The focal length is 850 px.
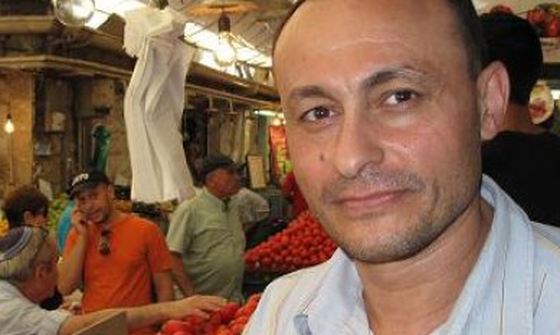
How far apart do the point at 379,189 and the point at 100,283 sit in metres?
4.64

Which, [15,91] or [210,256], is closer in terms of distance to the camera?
[210,256]

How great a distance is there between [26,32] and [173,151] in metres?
6.74

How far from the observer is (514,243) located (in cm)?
143

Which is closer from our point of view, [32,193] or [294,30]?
[294,30]

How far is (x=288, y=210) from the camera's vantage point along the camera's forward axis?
51.8 ft

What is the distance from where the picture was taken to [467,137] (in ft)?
4.85

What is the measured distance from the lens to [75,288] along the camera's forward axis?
5.92 meters

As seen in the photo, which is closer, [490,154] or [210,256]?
[490,154]

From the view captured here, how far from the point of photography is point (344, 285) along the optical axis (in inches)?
63.8

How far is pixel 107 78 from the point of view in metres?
12.0

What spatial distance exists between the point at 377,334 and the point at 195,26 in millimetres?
10241

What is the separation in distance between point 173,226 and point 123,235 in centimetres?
101

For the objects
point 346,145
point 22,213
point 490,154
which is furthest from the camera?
point 22,213

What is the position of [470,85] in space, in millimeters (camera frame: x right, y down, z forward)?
(332, -142, 1508)

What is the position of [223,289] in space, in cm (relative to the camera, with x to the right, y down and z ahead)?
(-46, 99, 684)

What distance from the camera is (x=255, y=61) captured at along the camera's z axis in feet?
51.2

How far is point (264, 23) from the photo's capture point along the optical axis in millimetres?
12569

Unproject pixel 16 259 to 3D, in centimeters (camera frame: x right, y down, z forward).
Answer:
(-134, 47, 429)

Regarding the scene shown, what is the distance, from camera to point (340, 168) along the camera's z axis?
1401 millimetres

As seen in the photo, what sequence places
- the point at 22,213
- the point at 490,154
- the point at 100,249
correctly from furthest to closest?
the point at 22,213 > the point at 100,249 > the point at 490,154

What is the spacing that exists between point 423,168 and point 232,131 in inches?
736

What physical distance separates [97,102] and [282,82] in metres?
10.7
